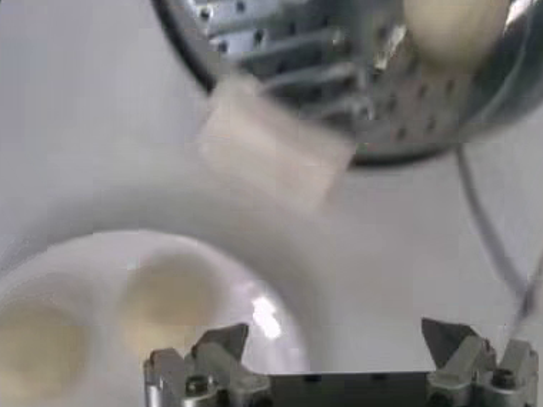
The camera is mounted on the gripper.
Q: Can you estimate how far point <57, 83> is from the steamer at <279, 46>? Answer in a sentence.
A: It's about 23.5 centimeters.
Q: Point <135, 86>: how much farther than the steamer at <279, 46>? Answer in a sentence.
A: It's 13.4 centimeters farther away.
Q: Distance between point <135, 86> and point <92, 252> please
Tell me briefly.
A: ~15.8 centimeters
